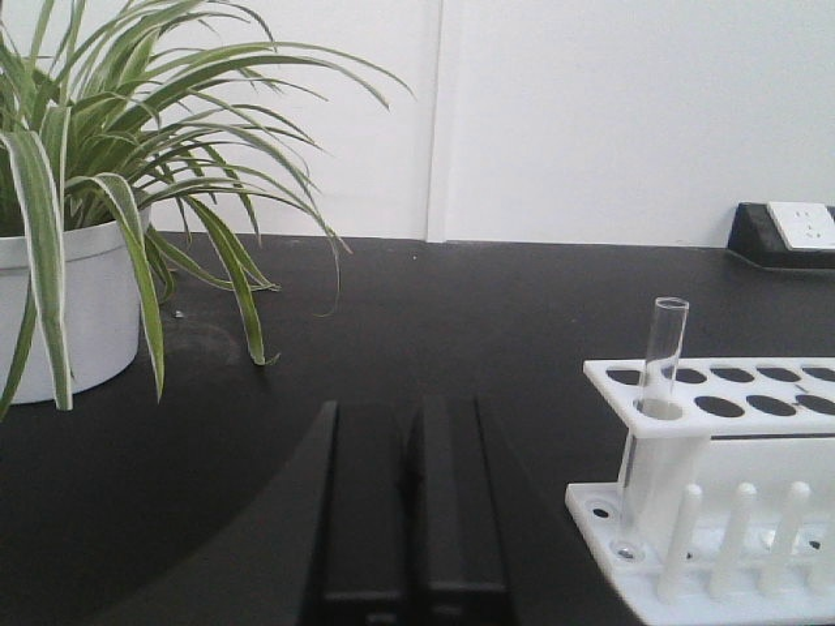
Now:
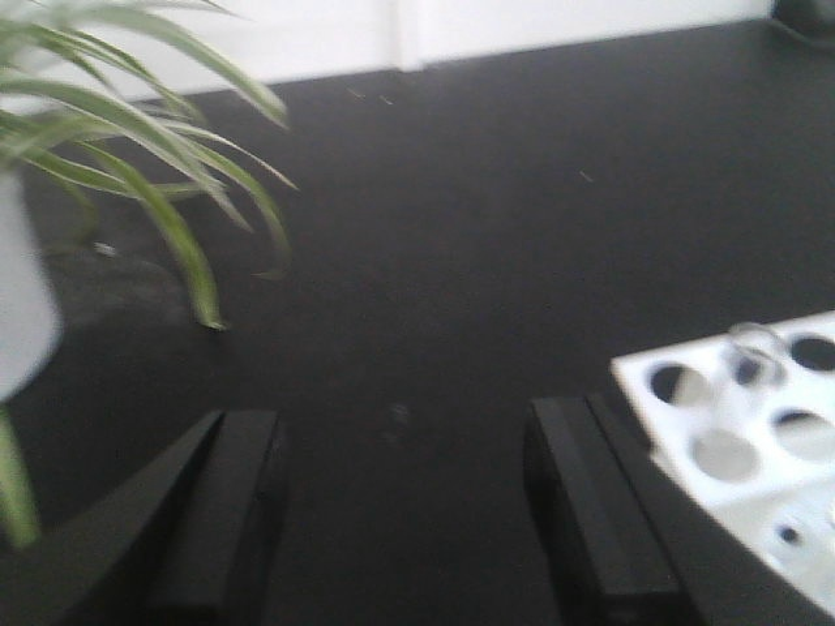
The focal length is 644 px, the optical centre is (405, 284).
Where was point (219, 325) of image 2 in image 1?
[271, 363]
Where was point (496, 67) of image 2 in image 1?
[504, 250]
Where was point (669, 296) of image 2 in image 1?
hidden
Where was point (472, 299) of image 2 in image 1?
[476, 377]
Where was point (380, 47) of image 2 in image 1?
[414, 223]
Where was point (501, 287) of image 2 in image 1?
[500, 373]
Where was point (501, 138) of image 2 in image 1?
[506, 290]
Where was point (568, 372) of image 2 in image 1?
[550, 427]
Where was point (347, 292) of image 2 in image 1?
[374, 361]
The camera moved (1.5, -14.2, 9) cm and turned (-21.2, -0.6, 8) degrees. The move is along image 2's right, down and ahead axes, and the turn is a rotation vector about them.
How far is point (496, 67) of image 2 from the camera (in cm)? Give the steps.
In image 1: (504, 250)
Lens distortion: small
Corrected for the turn = (504, 250) rotated by (21.2, 0.6, -8) degrees = (497, -21)
Parallax in y = -21 − 67 = -88 px
Pixels from centre = -21 − 284 = -305 px
Depth = (focal length × move down − pixels from centre × move ahead) / parallax = (644 × (-14.2) − (-305) × 9) / (-88) = (-9144.8 − (-2745)) / (-88) = -6399.8 / (-88) = 72.7 cm
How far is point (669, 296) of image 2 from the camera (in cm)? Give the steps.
In image 1: hidden, so can't triangulate
Depth ≈ 43.4 cm
